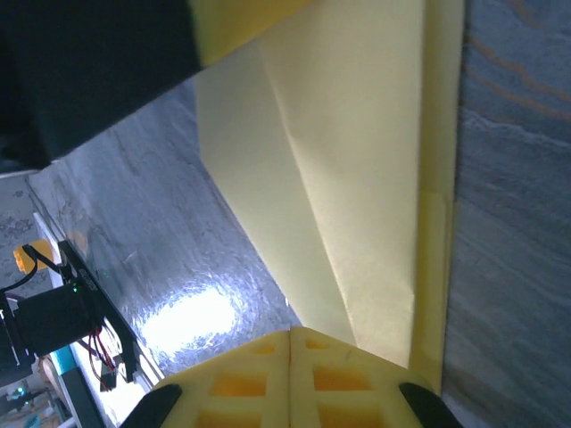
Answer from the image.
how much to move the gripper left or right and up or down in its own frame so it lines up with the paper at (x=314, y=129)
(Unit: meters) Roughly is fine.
0.01 to the right, 0.05 up
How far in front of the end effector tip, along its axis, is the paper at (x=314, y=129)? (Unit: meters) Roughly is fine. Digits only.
0.03
